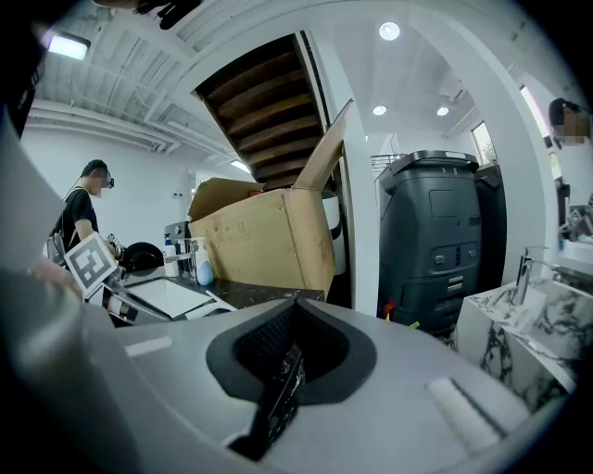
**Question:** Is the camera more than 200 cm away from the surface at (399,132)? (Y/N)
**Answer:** Y

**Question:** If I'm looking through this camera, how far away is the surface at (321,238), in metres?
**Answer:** 0.55 m

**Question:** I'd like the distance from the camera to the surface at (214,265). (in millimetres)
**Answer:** 503 mm

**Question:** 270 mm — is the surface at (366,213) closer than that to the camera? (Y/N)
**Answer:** N

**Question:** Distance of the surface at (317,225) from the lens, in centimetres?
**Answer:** 52 cm

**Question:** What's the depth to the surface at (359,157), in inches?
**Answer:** 20 in

